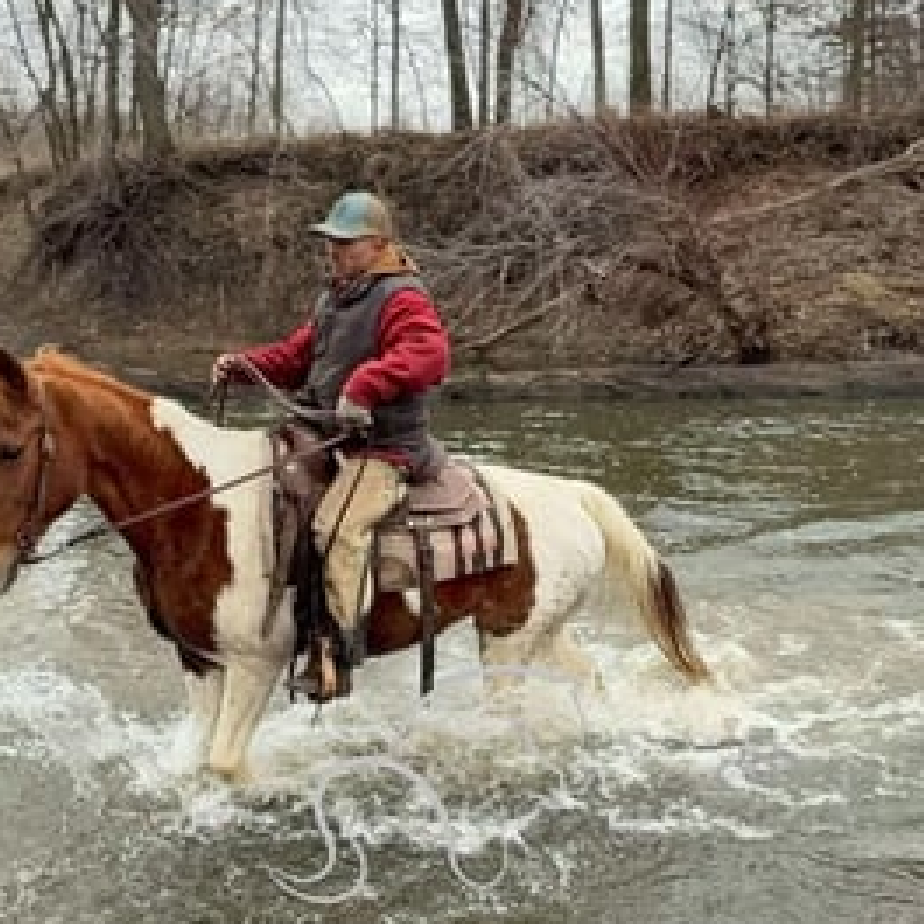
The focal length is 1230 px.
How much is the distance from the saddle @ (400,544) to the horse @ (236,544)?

Best guess: 1.7 feet.

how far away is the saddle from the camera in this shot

About 12.6 feet.

